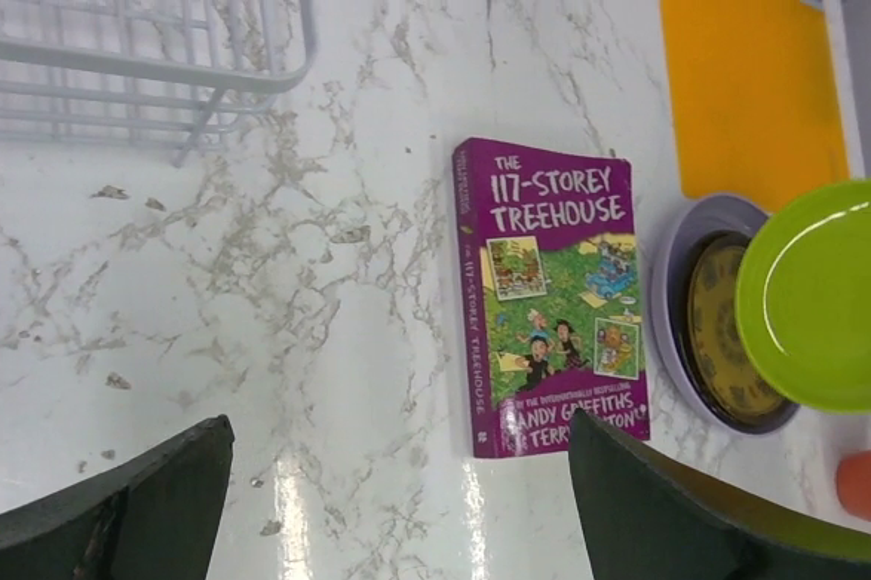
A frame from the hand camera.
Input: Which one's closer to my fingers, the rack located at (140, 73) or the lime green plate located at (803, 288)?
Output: The rack.
